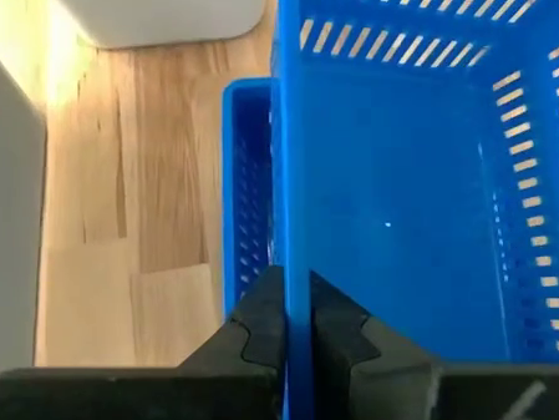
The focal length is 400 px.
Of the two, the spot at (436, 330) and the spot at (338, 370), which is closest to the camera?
Going with the spot at (338, 370).
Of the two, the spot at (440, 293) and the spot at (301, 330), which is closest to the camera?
Going with the spot at (301, 330).
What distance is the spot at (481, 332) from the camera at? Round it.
About 19 cm.
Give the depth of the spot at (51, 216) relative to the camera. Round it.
Approximately 21 cm.
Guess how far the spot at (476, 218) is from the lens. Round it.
I'd estimate 20 cm.
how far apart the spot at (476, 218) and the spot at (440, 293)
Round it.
They're about 4 cm apart.
